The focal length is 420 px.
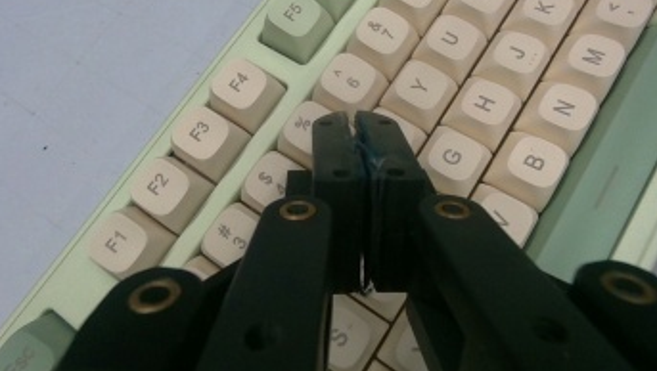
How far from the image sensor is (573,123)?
11.2 cm

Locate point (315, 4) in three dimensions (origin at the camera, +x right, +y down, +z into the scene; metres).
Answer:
(-0.004, -0.057, 0.129)

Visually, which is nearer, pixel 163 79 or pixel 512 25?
pixel 512 25

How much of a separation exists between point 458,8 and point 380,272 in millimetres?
88

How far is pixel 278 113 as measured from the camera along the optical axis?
0.128 metres

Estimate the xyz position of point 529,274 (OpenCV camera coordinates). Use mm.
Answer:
(30, 13, 62)

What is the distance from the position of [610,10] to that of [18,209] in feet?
0.735

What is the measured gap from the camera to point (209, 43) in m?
0.179

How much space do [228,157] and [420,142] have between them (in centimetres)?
5.6

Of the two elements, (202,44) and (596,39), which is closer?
(596,39)

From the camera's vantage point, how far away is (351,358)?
10.4 centimetres

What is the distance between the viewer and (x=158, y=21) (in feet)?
0.615

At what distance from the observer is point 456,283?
63 millimetres

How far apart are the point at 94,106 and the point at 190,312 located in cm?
15.4

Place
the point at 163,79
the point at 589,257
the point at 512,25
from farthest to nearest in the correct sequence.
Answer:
1. the point at 163,79
2. the point at 512,25
3. the point at 589,257

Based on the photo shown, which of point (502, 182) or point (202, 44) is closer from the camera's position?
point (502, 182)

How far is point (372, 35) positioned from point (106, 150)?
0.119 m

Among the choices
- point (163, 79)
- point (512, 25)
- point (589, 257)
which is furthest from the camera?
point (163, 79)

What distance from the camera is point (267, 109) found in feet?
0.419

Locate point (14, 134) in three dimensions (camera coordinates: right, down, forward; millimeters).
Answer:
(-138, -22, 181)

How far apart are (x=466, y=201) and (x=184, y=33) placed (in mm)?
154

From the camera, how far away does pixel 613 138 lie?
11.1 cm

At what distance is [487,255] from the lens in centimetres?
6.6
